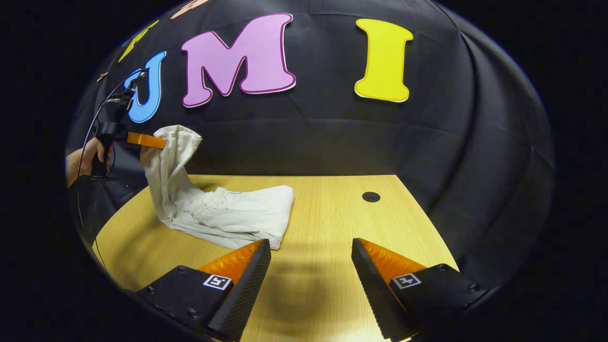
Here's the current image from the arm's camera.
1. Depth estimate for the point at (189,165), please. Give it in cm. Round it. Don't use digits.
Fifty-nine centimetres.
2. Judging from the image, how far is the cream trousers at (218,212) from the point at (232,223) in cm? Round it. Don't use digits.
Seven centimetres.
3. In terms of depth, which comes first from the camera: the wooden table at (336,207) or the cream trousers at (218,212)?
The cream trousers.
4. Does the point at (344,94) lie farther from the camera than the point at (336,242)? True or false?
True.
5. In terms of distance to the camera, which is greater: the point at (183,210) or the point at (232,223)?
The point at (183,210).
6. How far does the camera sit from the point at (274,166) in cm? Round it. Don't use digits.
Fifty-six centimetres.
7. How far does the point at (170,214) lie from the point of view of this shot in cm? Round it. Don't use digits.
Thirty-seven centimetres.
